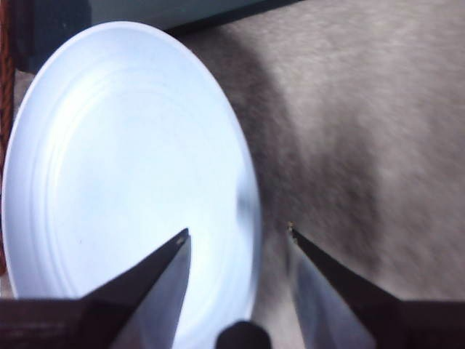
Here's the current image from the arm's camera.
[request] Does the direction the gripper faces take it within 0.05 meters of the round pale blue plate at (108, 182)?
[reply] Nope
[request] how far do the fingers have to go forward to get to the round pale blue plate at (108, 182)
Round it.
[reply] 8 centimeters
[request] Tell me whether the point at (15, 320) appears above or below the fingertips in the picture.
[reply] Below
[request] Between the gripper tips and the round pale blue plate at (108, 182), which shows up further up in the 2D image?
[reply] The round pale blue plate at (108, 182)
